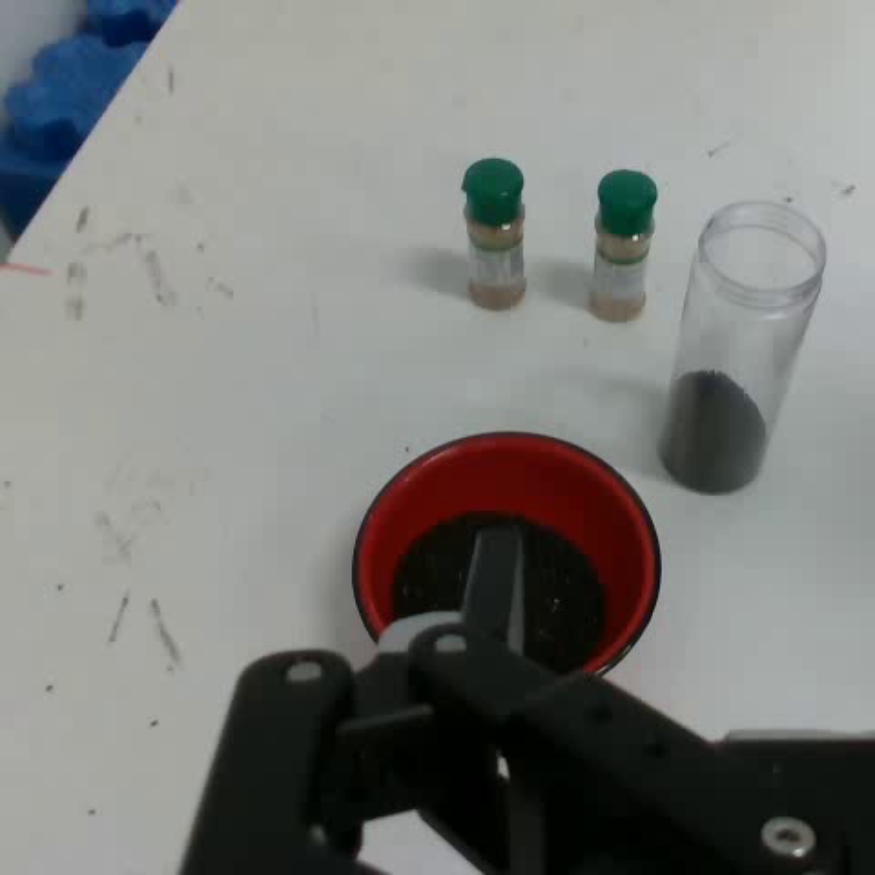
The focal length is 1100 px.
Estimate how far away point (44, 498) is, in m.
0.63
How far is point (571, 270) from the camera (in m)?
0.75
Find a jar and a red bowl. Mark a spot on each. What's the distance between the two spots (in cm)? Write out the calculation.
Jar: pixel (493, 183), depth ~ 65.2 cm
Red bowl: pixel (540, 478), depth ~ 60.8 cm
Gap across the image ~ 17.6 cm
Depth gap = 65.2 - 60.8 = 4.4 cm
Straight-line distance = sqrt(gap across the image**2 + depth gap**2) = sqrt(17.6**2 + 4.4**2) = 18.1 cm
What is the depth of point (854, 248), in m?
0.77
